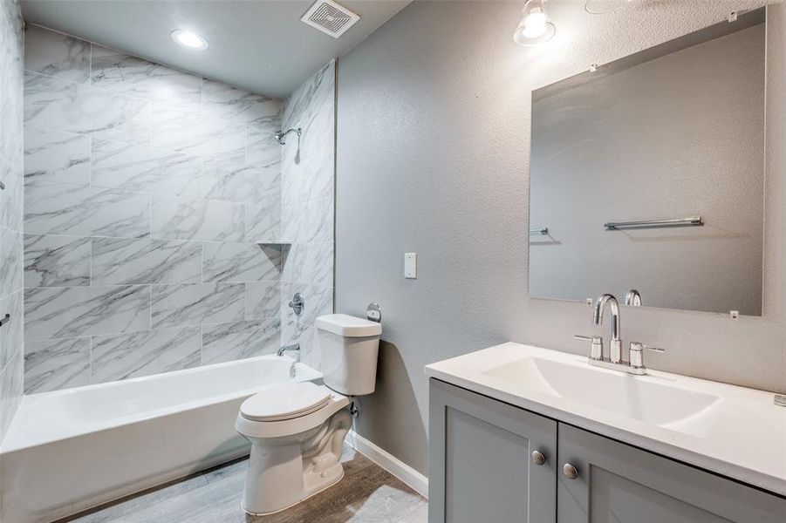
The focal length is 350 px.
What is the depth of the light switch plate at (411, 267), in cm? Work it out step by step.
Edges: (410, 252), (410, 279)
Real size ~ 14.1 cm
Size in pixels = 279 - 252 = 27 px
Depth = focal length * real size / size in pixels = 350 * 14.1 / 27 = 182.8 cm
